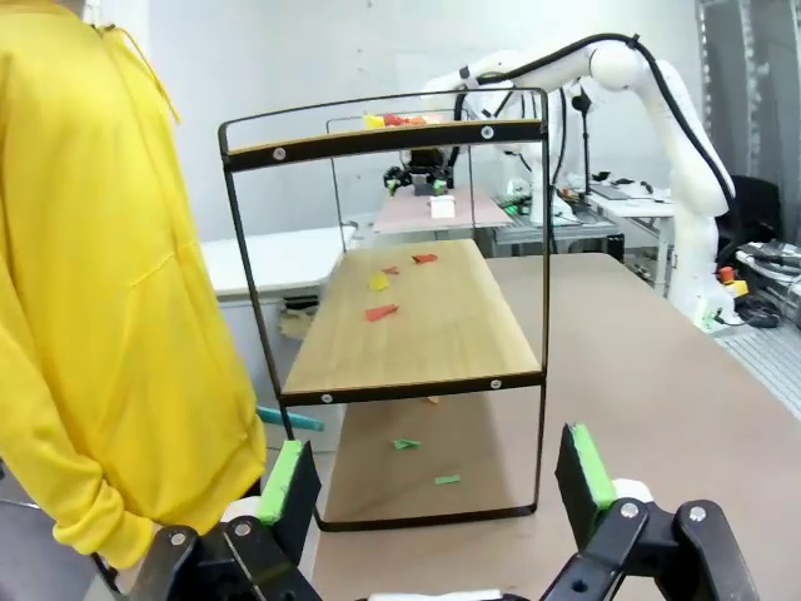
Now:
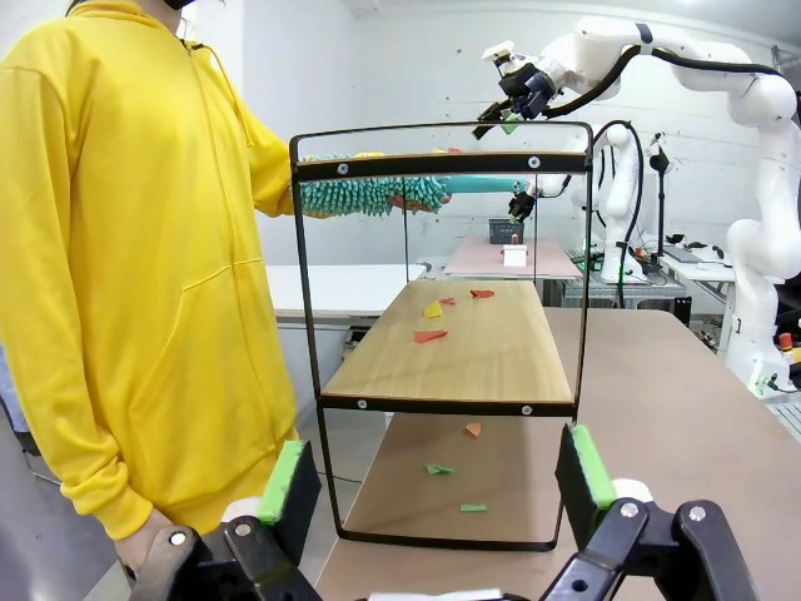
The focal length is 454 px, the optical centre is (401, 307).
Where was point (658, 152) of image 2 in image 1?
[580, 92]
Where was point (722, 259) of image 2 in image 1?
[652, 194]
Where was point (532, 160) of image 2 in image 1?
[485, 131]
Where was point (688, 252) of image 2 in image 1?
[616, 189]
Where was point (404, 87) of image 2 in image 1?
[317, 46]
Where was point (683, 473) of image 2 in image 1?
[647, 419]
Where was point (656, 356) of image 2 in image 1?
[601, 300]
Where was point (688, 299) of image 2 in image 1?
[621, 236]
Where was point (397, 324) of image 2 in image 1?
[345, 302]
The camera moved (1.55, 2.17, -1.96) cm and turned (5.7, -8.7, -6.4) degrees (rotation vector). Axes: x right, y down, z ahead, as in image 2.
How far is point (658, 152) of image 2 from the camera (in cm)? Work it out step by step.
In image 1: (580, 92)
Lens distortion: too large to triangulate
Depth ≈ 203.6 cm
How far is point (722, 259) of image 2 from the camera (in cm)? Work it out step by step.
In image 1: (652, 194)
Lens distortion: too large to triangulate
Depth ≈ 219.6 cm
